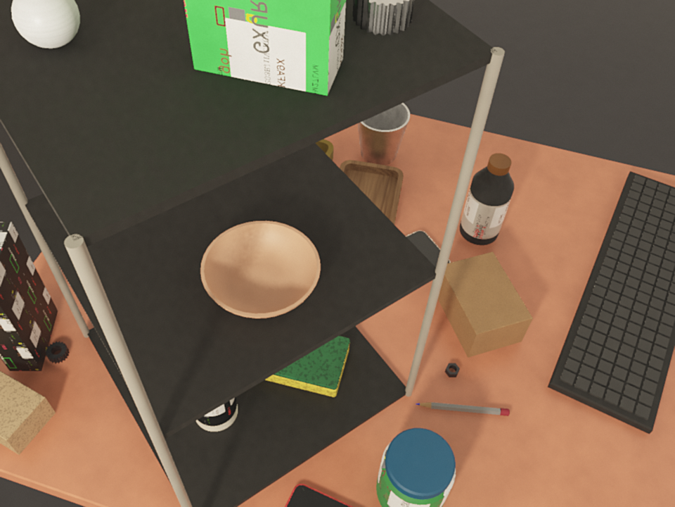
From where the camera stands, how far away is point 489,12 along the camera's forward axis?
9.861ft

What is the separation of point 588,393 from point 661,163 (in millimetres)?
1879

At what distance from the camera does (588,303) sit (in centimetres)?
93.6

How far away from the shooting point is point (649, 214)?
1.043 metres

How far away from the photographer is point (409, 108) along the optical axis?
2.591 m

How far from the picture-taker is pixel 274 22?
0.393 m

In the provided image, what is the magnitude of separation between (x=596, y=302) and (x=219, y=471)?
546 mm

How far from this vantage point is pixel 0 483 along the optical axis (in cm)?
167.3

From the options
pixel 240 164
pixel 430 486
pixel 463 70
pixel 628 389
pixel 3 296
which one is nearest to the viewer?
pixel 240 164

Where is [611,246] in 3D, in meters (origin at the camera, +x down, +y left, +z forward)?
(-0.011, -0.401, 0.999)

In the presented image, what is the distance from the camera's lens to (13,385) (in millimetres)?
800

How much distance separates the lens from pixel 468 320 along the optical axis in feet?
2.828

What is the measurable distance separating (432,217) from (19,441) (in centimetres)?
63.3

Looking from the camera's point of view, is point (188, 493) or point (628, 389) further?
point (628, 389)

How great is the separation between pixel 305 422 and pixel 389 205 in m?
0.379

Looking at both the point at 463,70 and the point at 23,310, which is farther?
the point at 23,310

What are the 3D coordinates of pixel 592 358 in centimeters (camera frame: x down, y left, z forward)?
(13.6, -32.9, 88.2)
